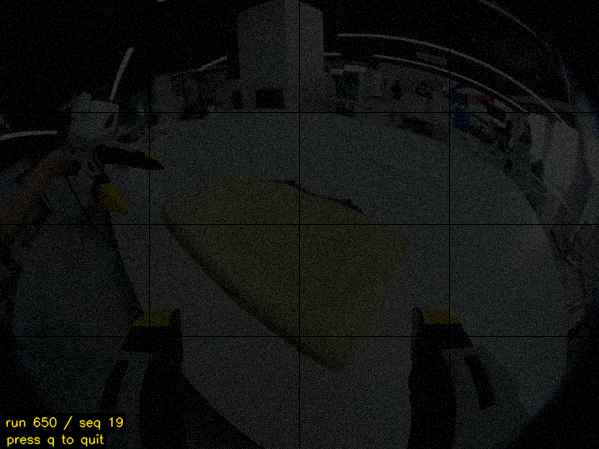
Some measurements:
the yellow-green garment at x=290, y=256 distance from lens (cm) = 24.5
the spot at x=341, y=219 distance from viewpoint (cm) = 29.2
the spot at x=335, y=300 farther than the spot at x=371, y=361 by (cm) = 5.0
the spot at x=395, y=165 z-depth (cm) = 46.7
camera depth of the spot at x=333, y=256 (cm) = 24.3
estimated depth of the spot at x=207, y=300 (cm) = 19.6
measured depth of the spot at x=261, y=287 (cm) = 21.0
